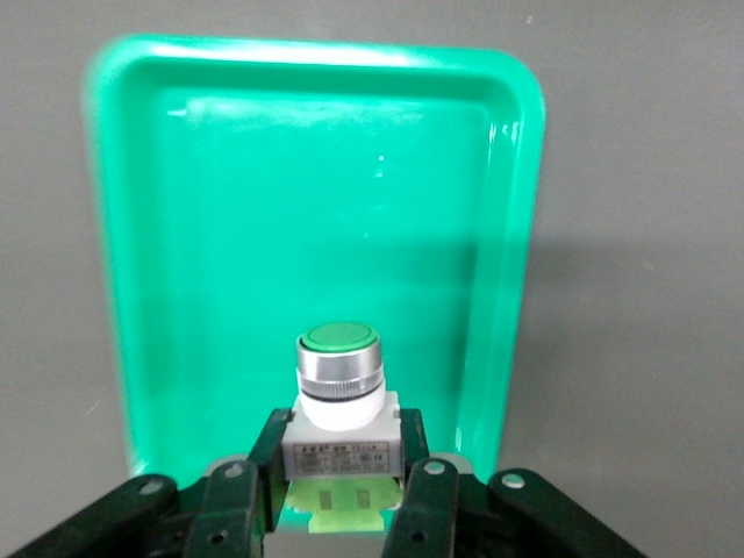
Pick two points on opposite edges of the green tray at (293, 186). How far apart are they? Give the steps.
Real size ≈ 26.4 cm
Edges: (107, 258), (524, 274)
Size in the image = √((524 − 107)² + (274 − 258)²) = 417 px
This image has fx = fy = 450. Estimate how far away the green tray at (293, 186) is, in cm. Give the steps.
Depth = focal length × real size / size in the image = 450 × 26.4 / 417 = 28.5 cm
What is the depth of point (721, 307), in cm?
31.0
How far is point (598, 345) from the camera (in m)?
0.322
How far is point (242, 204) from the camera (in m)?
0.301
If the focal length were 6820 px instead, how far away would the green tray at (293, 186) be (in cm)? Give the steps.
Depth = focal length × real size / size in the image = 6820 × 26.4 / 417 = 431.8 cm
